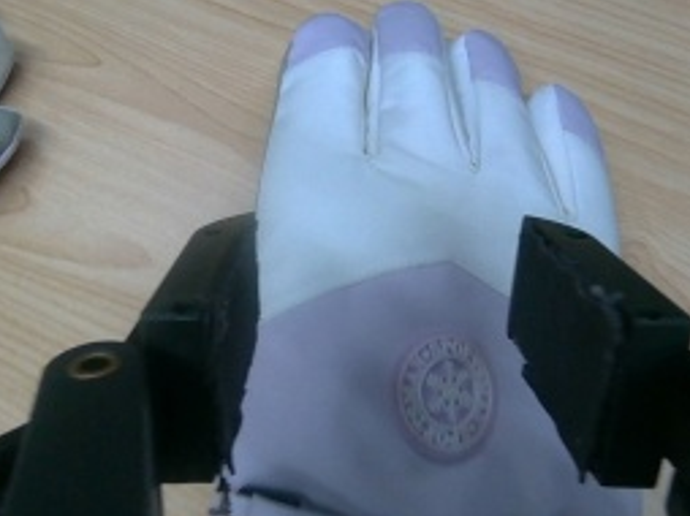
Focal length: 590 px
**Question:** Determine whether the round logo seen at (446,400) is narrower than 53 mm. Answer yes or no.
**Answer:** Yes.

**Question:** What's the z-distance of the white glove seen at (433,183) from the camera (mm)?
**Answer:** 162

